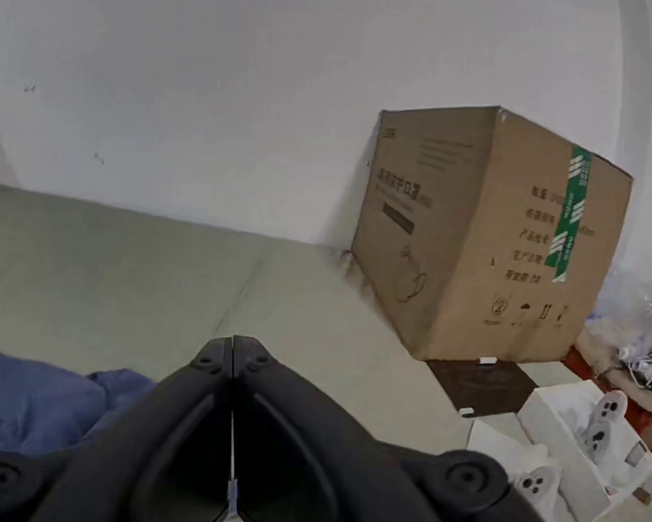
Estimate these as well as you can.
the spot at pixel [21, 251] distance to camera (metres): 0.539
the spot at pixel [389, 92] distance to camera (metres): 1.038
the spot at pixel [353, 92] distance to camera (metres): 1.017
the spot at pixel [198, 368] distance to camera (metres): 0.090
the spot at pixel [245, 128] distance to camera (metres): 0.989
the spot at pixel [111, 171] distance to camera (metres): 0.938
